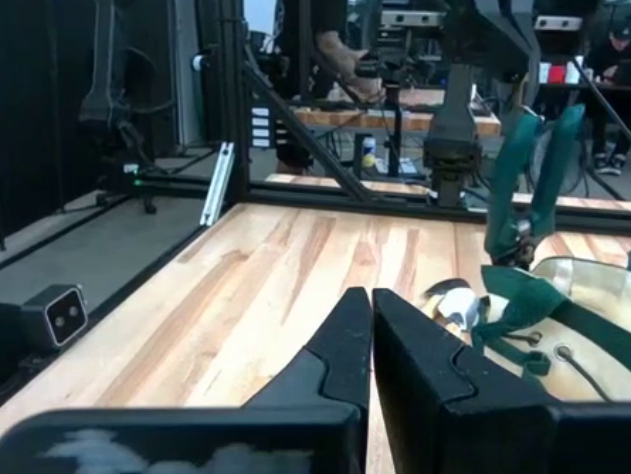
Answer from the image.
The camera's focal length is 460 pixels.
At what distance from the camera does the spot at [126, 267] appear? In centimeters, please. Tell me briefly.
236 cm or so.

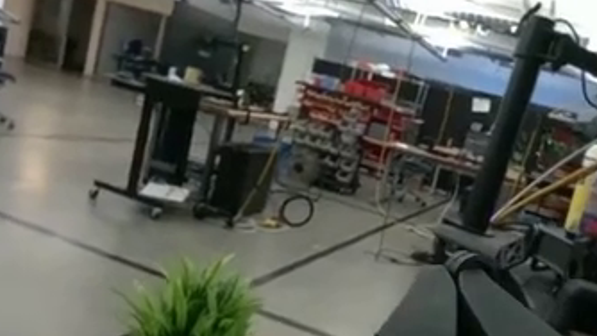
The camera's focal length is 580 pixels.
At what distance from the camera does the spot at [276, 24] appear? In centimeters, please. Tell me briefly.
536 cm or so.

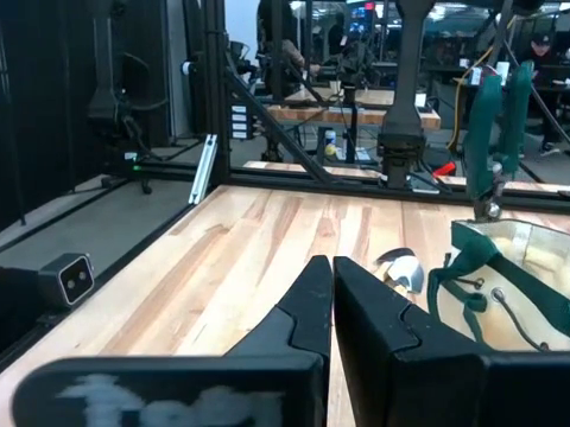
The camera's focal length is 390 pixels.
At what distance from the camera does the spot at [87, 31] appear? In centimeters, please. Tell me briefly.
295 cm or so.

